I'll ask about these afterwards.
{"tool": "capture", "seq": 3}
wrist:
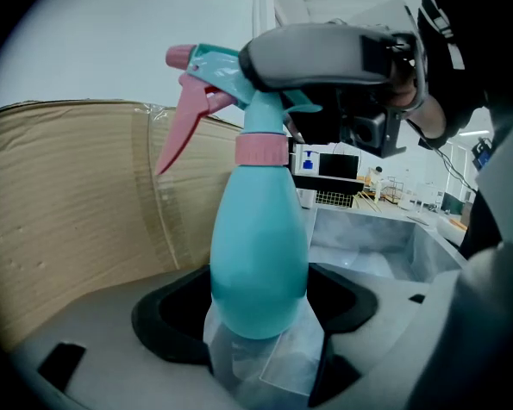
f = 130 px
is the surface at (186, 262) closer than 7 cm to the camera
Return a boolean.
False
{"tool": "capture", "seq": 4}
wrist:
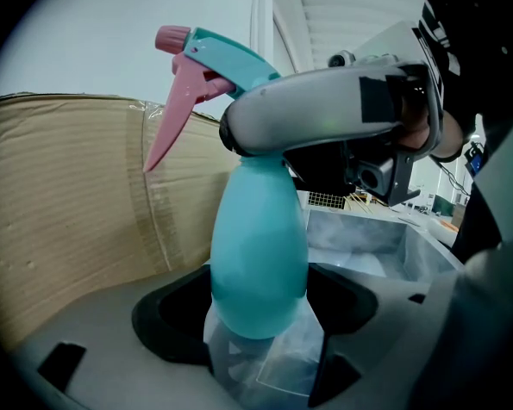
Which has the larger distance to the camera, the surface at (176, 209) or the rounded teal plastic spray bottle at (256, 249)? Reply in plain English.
Probably the surface at (176, 209).
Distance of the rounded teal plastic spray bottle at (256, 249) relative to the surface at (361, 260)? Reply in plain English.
Best guess: 46.5 cm.
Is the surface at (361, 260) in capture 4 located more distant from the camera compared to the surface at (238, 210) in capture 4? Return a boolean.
True
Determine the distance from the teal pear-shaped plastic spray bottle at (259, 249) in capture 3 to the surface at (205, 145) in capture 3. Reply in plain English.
17.2 cm
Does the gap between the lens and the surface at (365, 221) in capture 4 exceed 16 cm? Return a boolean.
True
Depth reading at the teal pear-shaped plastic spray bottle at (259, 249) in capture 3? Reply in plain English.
The depth is 5.8 cm.
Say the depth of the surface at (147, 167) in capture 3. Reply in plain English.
The depth is 10.7 cm.
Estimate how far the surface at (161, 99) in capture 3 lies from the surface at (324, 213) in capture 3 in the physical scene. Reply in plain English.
Around 46.1 cm, point to point.
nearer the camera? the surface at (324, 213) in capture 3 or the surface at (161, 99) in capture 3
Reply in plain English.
The surface at (161, 99) in capture 3, it seems.
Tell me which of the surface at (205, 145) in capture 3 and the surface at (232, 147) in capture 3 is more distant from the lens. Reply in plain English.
The surface at (232, 147) in capture 3 sits farther back.
